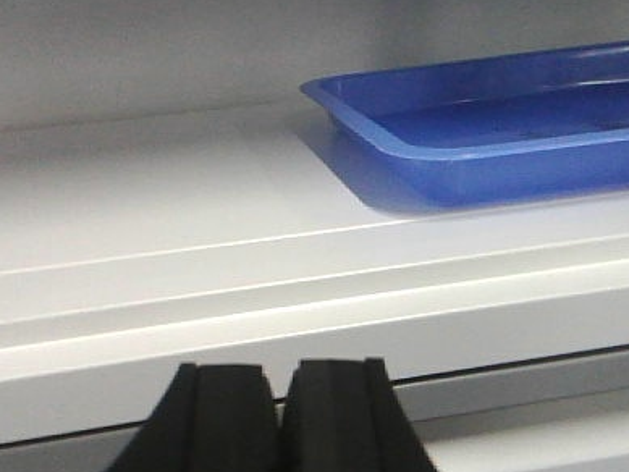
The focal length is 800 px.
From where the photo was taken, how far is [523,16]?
0.737 metres

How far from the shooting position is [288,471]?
0.087m

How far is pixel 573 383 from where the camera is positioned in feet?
1.031

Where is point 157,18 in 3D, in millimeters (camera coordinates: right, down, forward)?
(-133, -185, 671)

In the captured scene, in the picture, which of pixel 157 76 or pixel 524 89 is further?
pixel 157 76

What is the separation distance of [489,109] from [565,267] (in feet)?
0.919

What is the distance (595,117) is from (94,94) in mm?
403

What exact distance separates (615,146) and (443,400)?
150mm

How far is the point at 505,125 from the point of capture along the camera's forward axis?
0.532 meters

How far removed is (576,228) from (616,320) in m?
0.051

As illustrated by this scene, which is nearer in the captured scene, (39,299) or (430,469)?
(430,469)

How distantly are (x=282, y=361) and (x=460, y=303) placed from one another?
7.0 cm

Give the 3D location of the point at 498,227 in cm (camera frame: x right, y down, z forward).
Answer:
(8.1, -0.4, 35.4)

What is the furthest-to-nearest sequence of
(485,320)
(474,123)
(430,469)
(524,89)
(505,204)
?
(524,89) > (474,123) > (505,204) > (485,320) > (430,469)

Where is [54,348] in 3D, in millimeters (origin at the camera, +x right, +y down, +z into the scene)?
(-93, 40, 285)

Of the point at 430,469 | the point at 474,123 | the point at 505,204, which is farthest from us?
the point at 474,123

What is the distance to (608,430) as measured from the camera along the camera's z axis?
1.079 feet

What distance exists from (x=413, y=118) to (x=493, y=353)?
0.980ft

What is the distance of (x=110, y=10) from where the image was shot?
66.0 cm

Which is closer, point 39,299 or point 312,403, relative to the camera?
point 312,403

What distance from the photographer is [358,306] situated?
30.3 cm

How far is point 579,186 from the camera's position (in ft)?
1.271

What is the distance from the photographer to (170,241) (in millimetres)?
368
